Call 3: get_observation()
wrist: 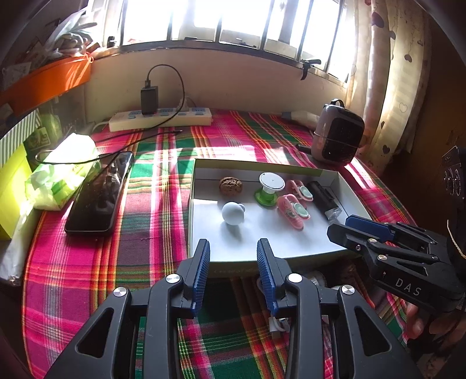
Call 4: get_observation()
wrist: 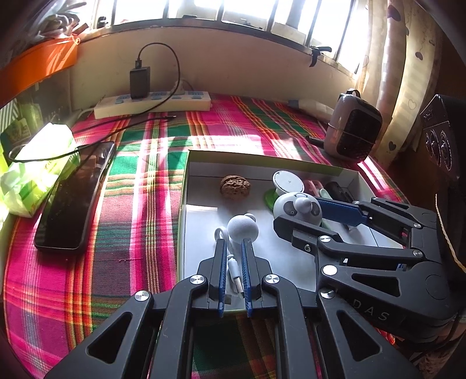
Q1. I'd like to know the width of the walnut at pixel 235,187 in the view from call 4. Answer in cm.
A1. Roughly 2.9 cm.

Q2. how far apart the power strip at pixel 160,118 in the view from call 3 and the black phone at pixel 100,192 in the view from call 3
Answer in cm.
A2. Roughly 24.0 cm.

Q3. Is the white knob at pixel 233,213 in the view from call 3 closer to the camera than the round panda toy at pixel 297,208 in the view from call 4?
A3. No.

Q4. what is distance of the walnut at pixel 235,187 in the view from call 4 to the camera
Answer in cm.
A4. Roughly 16.6 cm.

